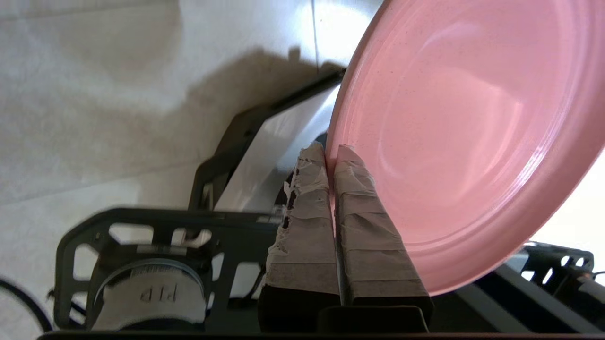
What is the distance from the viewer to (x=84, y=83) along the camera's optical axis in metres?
0.587

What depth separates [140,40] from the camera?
1.895 ft

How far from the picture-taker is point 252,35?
62.3 cm

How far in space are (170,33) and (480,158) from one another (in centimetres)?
60.7

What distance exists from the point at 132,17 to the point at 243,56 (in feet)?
0.688

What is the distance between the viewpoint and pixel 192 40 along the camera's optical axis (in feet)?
1.971

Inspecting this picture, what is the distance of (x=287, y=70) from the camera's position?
0.671m

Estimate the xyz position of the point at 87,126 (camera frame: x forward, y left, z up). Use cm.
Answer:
(62.4, 44.4, 9.7)

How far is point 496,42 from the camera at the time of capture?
0.140m

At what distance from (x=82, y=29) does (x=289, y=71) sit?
0.392 metres

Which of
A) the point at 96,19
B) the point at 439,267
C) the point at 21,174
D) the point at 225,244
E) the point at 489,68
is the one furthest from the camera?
the point at 21,174

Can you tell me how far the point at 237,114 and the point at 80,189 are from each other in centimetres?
39.9

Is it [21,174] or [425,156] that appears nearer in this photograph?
[425,156]

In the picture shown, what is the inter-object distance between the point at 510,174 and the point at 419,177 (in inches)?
2.58

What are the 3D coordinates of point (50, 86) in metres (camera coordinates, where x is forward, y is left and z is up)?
(0.574, 0.479, 0.166)

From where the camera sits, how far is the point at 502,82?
0.153 metres

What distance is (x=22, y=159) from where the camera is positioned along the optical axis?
622mm

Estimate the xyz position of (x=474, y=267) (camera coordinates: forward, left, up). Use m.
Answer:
(0.175, -0.098, -0.054)

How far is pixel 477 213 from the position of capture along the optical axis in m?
0.180

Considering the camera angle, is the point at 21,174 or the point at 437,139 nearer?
the point at 437,139

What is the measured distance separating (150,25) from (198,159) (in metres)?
0.291

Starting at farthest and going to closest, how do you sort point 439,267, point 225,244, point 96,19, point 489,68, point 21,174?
point 21,174, point 96,19, point 225,244, point 439,267, point 489,68

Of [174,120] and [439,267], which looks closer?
[439,267]
